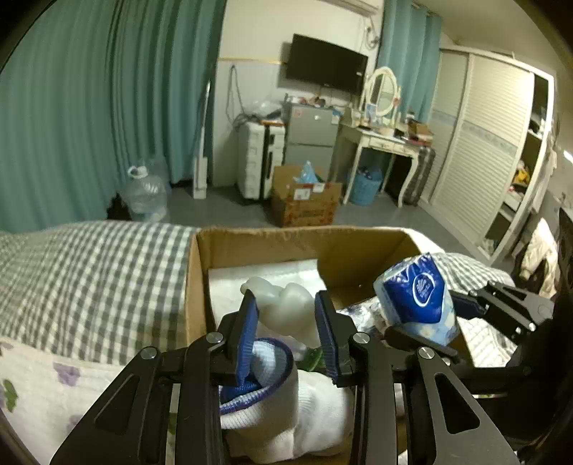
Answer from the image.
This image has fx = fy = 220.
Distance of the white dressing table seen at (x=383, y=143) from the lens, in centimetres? 158.4 centimetres
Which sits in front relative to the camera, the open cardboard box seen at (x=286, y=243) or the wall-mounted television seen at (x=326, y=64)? the open cardboard box
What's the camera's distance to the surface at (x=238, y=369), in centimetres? 6.4 centimetres
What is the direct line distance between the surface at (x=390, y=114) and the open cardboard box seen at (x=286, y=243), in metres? 2.260 metres
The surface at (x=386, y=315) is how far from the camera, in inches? 5.2 inches
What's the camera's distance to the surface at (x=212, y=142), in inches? 65.2 inches
